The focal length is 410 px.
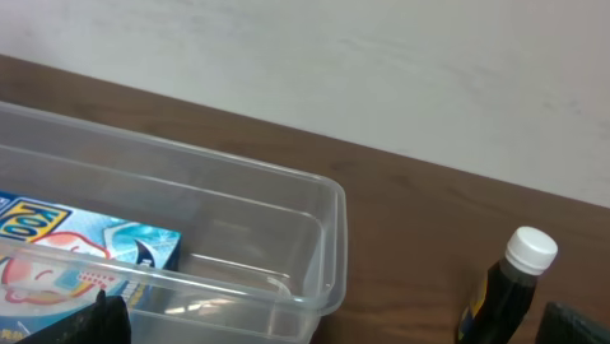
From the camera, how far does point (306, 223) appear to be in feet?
1.047

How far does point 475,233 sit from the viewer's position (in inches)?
18.73

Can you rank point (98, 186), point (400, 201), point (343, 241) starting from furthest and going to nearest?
point (400, 201) → point (98, 186) → point (343, 241)

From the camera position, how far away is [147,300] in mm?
206

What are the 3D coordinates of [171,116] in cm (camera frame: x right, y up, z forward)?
(-17.8, 7.4, 56.8)

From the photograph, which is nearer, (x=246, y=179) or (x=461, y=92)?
(x=246, y=179)

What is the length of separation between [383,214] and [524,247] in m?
0.208

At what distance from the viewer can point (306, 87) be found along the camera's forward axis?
0.584m

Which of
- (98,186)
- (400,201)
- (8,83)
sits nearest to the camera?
(98,186)

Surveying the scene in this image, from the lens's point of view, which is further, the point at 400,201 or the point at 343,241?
the point at 400,201

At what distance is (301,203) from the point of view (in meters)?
0.311

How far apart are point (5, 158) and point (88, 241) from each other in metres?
0.102

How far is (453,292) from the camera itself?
37.8 centimetres

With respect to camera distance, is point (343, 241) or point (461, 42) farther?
point (461, 42)

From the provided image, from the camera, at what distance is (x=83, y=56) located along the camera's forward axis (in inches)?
23.64

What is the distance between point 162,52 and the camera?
0.585m

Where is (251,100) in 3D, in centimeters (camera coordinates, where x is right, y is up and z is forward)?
(-7.5, 10.3, 60.1)

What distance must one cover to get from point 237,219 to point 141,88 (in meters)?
0.373

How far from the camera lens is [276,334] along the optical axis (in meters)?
0.210

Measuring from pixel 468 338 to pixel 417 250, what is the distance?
0.127 meters

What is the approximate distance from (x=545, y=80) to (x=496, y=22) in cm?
11.0

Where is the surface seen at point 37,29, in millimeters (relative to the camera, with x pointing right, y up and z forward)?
(-364, 194, 590)

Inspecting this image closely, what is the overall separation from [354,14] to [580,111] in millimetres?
345
